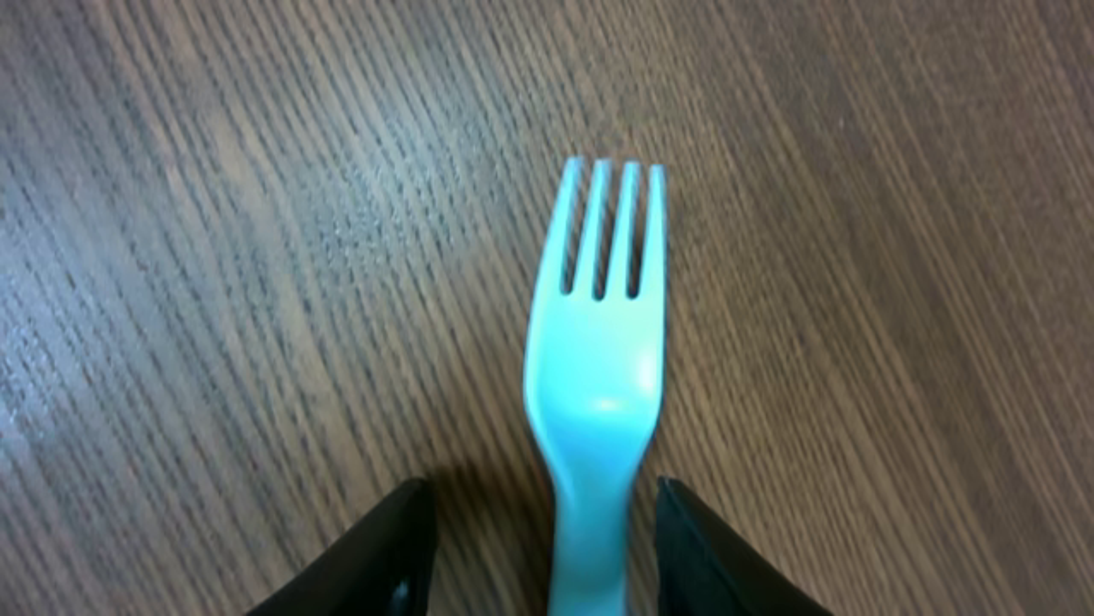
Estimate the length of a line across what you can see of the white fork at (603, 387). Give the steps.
Actual span ≈ 2.7 cm
Edges: (526, 385), (662, 390)
Apparent span = sqrt((662 - 526)^2 + (390 - 385)^2) = 136 px
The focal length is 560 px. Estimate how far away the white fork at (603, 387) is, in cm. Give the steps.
Distance = focal length * actual span / apparent span = 560 * 2.7 / 136 = 11.1 cm
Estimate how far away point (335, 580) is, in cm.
6.1
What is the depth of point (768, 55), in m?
0.12
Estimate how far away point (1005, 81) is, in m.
0.13
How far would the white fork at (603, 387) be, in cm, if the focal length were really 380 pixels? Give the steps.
Distance = focal length * actual span / apparent span = 380 * 2.7 / 136 = 7.5 cm
